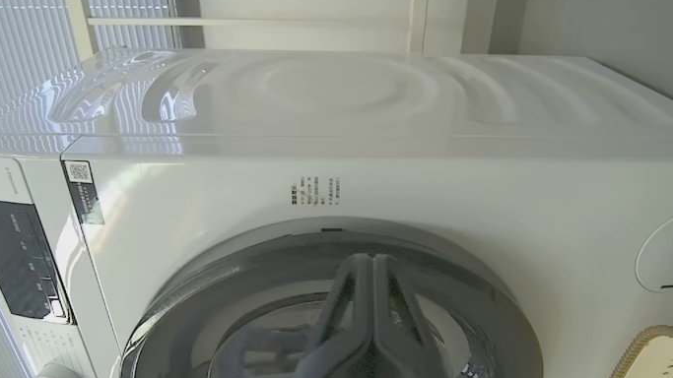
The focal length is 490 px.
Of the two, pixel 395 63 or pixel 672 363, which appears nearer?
pixel 672 363

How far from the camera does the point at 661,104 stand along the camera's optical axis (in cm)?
52.3

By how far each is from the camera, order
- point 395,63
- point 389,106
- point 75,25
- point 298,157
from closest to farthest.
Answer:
point 298,157
point 389,106
point 395,63
point 75,25

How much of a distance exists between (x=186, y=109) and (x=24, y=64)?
970mm

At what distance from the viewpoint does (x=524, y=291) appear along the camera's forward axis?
490 mm

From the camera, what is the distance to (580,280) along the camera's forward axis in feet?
1.583

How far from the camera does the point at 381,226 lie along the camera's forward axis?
441 millimetres

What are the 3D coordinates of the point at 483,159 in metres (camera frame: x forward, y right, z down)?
(0.420, 0.130, -0.026)

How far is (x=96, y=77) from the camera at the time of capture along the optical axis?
622 mm

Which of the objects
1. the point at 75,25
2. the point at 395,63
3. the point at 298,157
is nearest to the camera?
the point at 298,157

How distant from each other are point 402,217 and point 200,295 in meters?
0.203

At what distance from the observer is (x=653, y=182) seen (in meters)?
0.427

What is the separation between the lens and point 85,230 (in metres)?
0.459

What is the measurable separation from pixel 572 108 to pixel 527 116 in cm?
6.1

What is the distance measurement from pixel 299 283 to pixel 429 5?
83.8 cm

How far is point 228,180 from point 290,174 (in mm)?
56

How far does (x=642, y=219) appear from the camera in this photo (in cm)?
44.6

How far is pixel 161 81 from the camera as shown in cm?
60.0

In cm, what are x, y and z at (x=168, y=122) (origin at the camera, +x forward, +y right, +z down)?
(49.4, -16.9, -6.7)

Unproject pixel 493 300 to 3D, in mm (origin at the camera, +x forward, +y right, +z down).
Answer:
(448, 148, 106)

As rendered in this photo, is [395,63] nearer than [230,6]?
Yes

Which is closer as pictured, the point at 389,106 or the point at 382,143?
the point at 382,143

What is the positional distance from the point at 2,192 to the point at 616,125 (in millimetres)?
593
